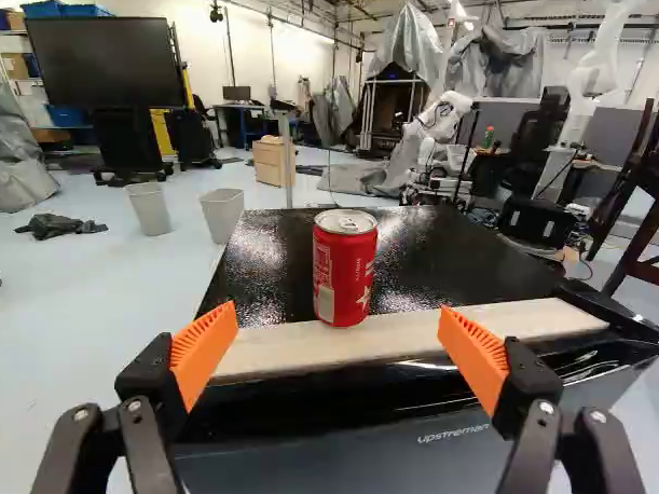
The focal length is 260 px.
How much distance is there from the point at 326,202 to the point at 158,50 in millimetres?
2391

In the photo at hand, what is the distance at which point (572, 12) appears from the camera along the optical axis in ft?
17.600

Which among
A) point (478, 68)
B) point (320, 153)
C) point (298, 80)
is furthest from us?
point (298, 80)

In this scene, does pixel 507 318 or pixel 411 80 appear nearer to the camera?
pixel 507 318

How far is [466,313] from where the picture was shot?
274 millimetres

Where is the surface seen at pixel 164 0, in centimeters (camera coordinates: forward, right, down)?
(479.6, -302.1, -451.8)

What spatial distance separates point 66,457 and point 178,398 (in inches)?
1.53

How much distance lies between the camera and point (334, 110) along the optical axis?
769.0 centimetres

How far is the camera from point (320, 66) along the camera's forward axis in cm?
799.9

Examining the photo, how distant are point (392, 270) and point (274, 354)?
194 millimetres

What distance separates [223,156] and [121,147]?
2294 mm

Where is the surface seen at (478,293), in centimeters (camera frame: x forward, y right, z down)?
(30.6, 18.2, 5.7)

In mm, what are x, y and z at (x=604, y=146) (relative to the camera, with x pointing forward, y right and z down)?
(2407, 2733, -1006)

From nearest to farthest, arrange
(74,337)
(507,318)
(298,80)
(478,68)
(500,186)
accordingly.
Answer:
1. (507,318)
2. (74,337)
3. (500,186)
4. (478,68)
5. (298,80)

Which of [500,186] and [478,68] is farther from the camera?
[478,68]

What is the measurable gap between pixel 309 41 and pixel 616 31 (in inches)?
311.83

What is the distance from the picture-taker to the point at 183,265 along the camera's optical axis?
180.2cm

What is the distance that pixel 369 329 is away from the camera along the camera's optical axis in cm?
25.2

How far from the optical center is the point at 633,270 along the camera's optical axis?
126.6cm

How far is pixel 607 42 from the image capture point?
1170 mm

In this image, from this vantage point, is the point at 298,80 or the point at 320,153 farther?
the point at 298,80

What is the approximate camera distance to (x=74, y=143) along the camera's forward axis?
15.172 feet

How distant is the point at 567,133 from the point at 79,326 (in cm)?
276.2
